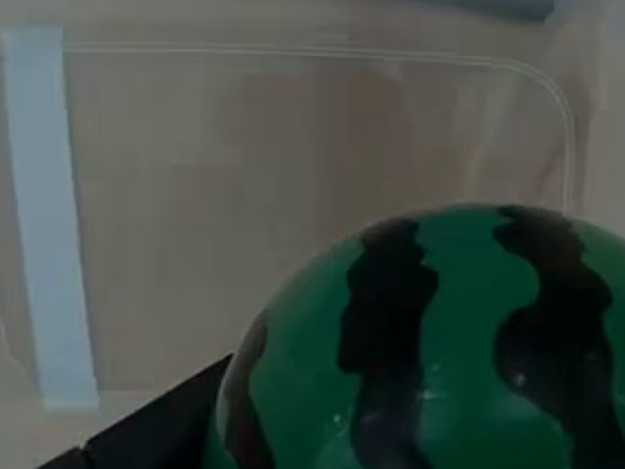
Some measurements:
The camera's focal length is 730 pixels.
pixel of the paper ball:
not in frame
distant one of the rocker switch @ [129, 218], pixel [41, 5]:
no rocker switch visible
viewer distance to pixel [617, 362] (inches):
2.4
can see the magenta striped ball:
NO
